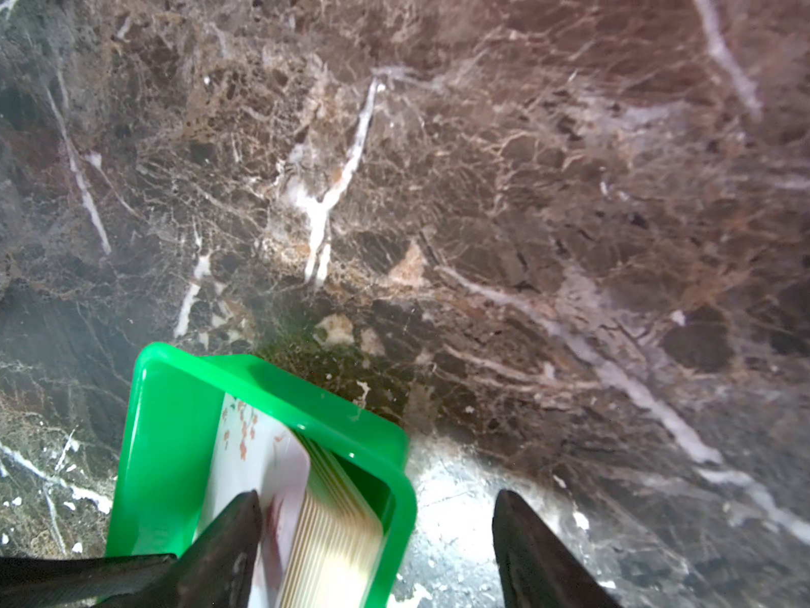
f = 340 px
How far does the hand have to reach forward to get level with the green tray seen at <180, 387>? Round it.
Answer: 0.03 metres
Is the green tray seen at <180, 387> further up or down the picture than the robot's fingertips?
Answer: up
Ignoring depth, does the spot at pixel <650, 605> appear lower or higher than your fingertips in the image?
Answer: lower
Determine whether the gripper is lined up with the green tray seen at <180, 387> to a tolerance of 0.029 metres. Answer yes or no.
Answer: no
